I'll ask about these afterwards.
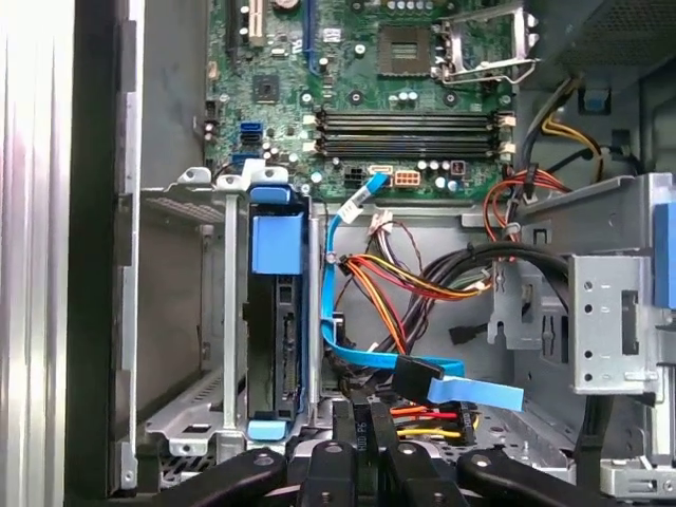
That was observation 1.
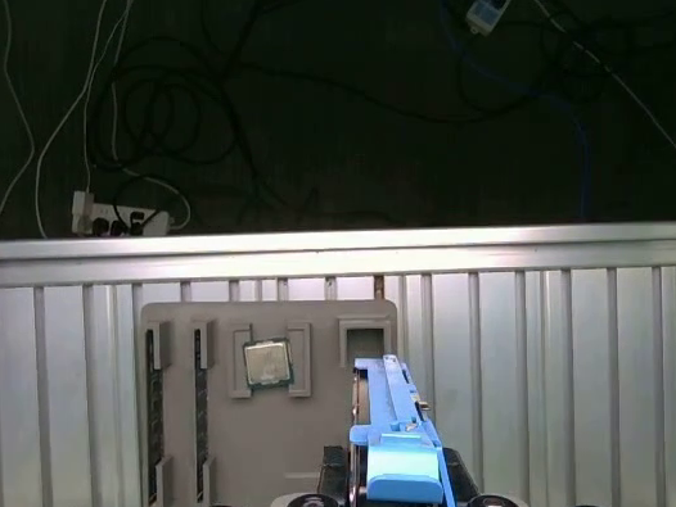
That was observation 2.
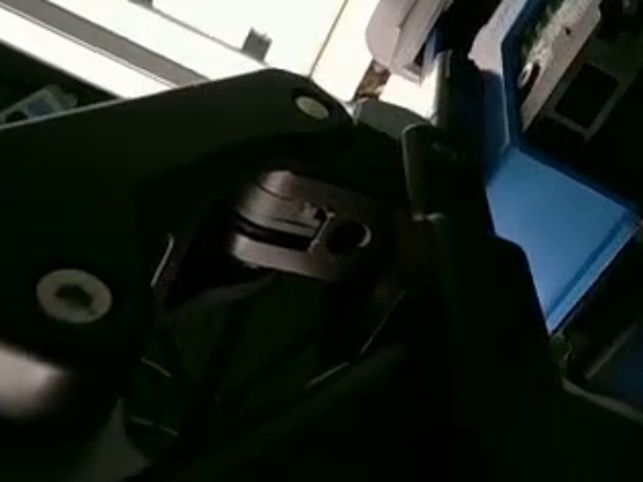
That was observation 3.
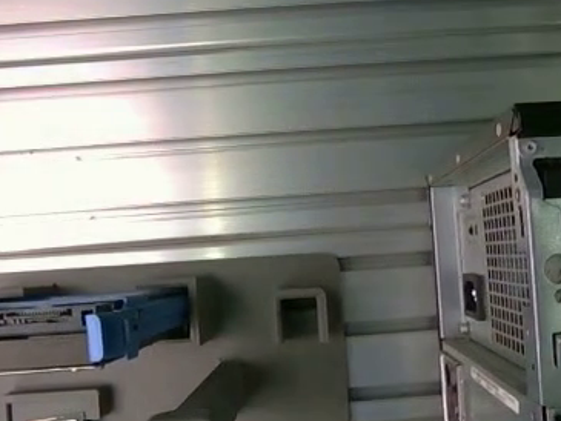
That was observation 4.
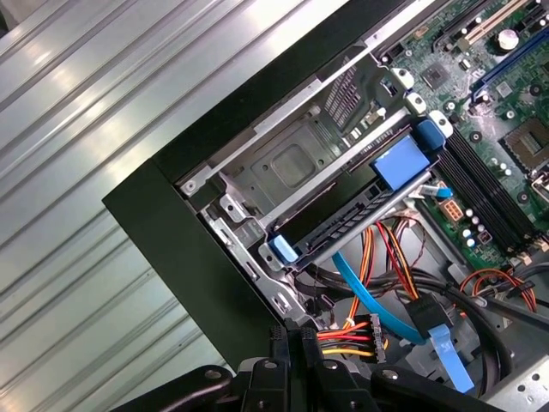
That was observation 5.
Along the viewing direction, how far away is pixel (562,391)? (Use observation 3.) 0.08 m
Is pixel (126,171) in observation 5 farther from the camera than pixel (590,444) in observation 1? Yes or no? Yes
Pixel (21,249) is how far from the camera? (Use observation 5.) 0.36 m
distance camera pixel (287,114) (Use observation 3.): 0.11 m
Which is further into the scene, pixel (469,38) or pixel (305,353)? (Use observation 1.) Pixel (469,38)
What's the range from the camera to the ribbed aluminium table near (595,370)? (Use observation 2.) 0.42 m
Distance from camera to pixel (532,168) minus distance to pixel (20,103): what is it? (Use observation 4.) -0.19 m
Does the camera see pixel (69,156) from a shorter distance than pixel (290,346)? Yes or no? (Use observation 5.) No
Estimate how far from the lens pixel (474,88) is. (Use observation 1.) 0.33 m
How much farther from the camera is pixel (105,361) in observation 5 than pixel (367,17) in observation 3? 0.10 m
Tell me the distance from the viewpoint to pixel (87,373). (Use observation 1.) 0.17 m
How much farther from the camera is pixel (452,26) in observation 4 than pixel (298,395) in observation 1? 0.18 m
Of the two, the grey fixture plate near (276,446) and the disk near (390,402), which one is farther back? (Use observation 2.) The grey fixture plate
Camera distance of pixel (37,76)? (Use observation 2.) 1.30 m
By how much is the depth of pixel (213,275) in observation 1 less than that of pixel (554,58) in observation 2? 0.92 m
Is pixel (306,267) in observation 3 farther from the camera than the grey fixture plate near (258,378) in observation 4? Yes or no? No
